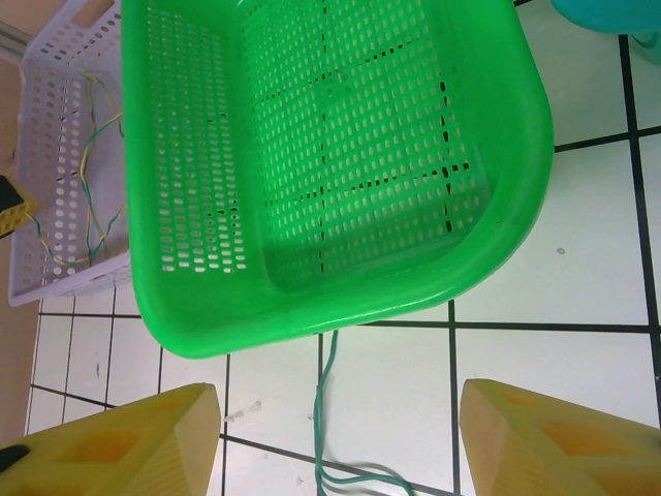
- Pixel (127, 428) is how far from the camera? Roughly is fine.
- around 7 cm
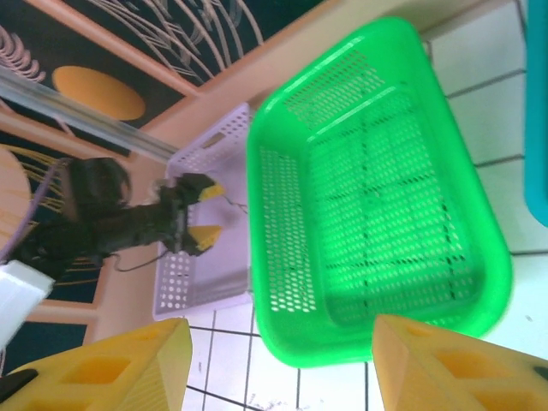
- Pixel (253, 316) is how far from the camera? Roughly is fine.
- around 54 cm
